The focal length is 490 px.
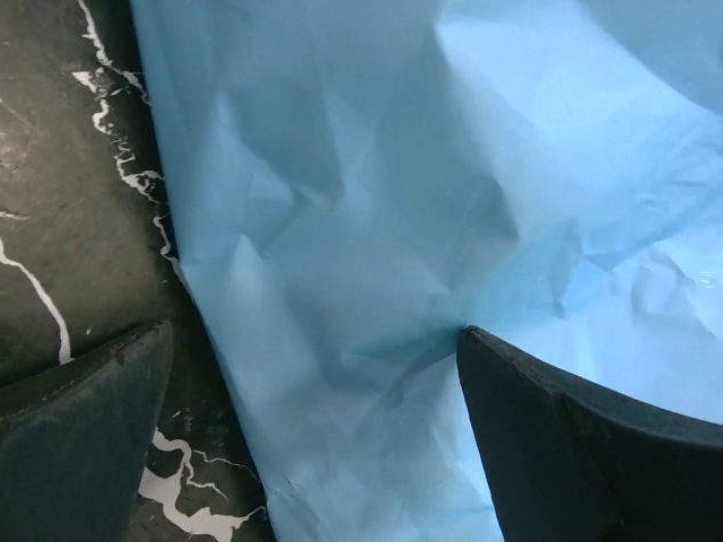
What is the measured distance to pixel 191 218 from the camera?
0.132 meters

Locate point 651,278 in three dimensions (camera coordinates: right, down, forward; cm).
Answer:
(9.1, 0.2, 16.2)

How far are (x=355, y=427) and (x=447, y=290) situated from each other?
0.055m

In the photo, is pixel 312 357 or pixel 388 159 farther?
pixel 312 357

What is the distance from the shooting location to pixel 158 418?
0.145m

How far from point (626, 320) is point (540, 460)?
0.088 meters

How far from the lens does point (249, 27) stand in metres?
0.112

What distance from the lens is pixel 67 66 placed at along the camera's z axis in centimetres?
12.7

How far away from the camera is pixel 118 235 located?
0.448 ft

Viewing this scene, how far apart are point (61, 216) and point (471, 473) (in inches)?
5.80

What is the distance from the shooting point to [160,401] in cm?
13.7

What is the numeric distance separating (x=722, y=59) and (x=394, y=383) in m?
0.117

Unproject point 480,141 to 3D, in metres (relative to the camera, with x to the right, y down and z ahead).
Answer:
(0.028, -0.030, 0.118)

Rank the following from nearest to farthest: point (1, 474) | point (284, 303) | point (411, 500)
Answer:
point (1, 474) < point (284, 303) < point (411, 500)

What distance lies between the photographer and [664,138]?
13.1 cm

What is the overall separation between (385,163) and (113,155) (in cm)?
7.9

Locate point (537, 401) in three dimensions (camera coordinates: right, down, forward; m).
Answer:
(0.034, 0.026, 0.099)

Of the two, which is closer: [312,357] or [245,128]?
[245,128]

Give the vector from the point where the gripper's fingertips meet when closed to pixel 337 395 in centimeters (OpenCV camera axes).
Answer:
(0.8, 2.0, 0.4)

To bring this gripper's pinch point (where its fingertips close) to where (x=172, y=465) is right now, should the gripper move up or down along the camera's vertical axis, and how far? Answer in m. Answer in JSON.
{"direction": "down", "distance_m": 0.043}

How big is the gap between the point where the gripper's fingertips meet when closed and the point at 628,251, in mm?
99

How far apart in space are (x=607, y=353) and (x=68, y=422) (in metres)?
0.160

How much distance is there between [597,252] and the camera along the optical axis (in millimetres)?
147

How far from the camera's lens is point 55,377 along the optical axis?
0.302ft

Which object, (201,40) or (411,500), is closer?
(201,40)

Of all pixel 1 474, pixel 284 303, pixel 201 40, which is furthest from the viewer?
pixel 284 303

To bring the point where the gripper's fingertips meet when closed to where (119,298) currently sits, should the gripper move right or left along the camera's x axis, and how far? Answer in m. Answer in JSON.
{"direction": "left", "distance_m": 0.055}
